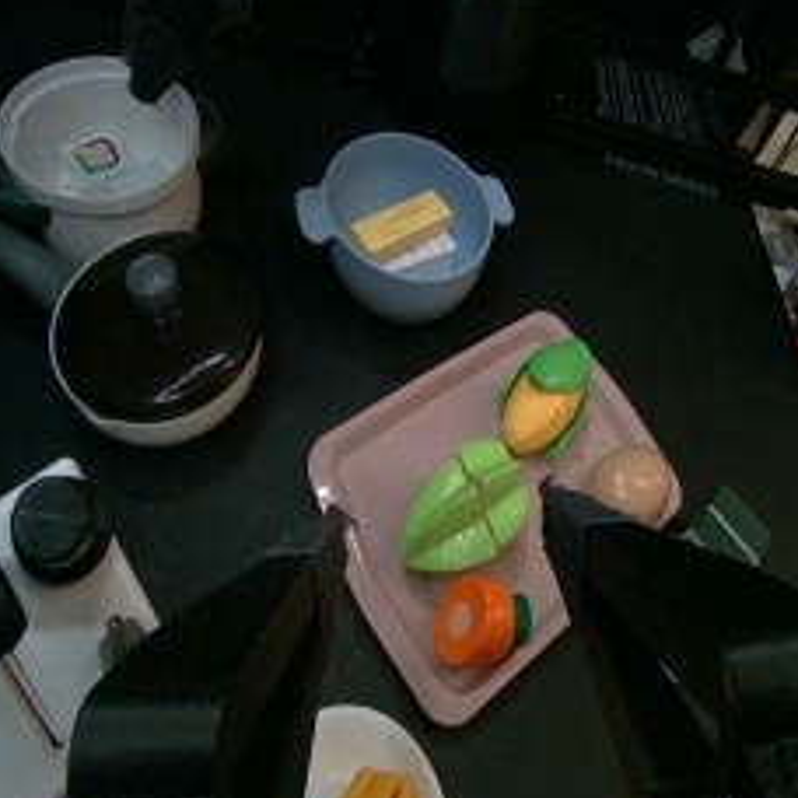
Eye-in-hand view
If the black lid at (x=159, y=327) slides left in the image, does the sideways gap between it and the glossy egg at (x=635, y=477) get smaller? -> no
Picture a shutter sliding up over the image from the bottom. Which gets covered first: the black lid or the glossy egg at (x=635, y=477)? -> the glossy egg
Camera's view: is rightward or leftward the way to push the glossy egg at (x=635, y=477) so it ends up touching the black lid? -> leftward
